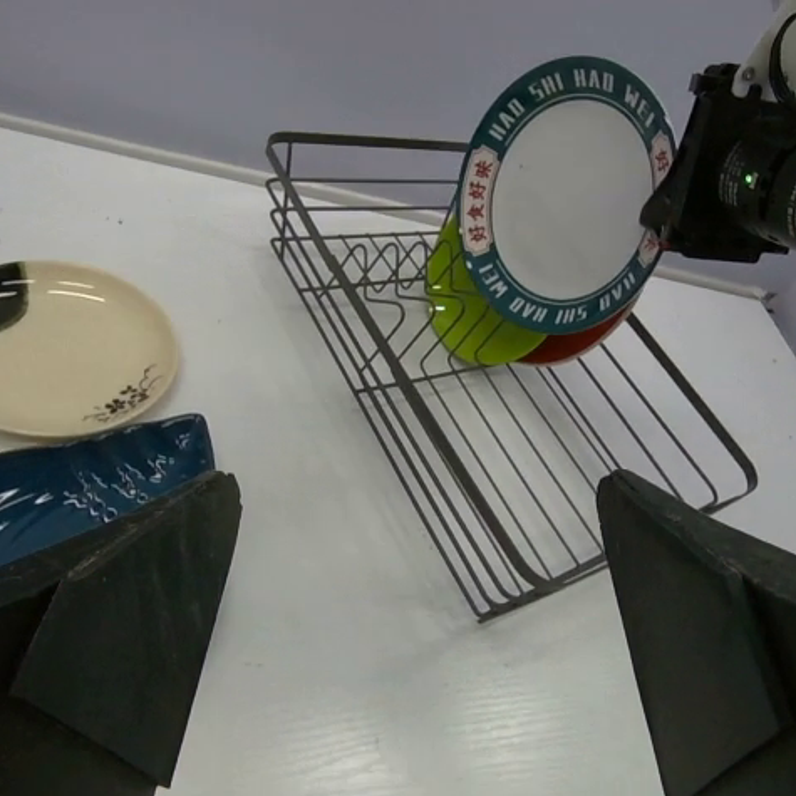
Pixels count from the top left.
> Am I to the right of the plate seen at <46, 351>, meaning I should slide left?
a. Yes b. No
a. Yes
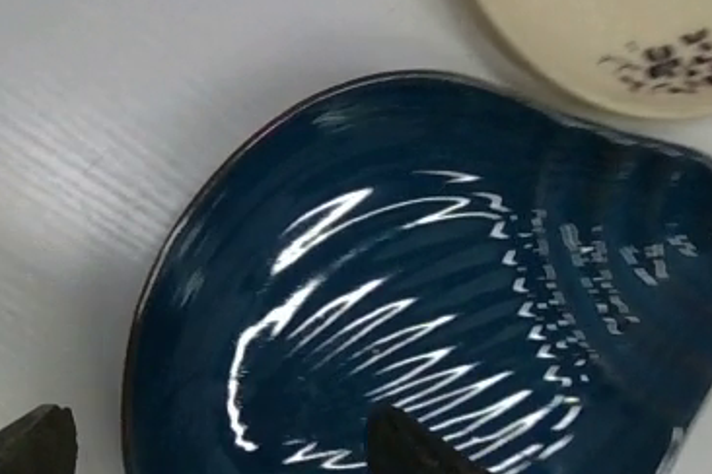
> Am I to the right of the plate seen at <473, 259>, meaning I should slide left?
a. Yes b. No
b. No
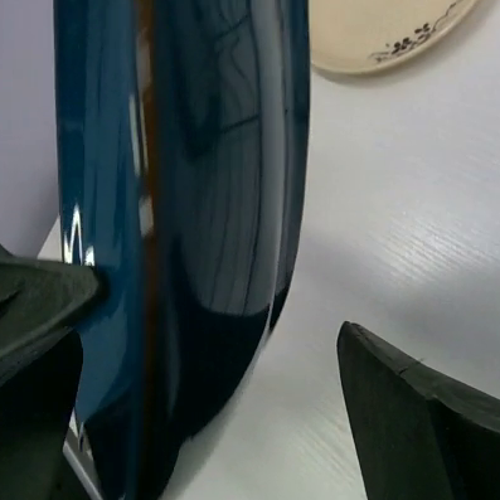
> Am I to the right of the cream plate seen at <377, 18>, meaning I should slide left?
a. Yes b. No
b. No
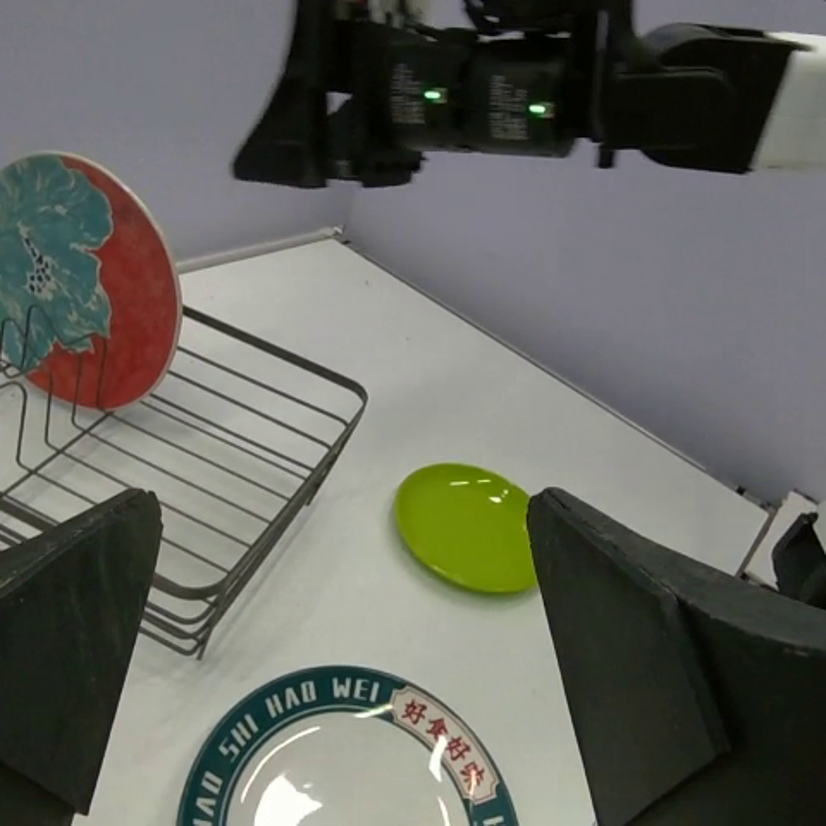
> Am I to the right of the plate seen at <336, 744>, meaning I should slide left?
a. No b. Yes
b. Yes
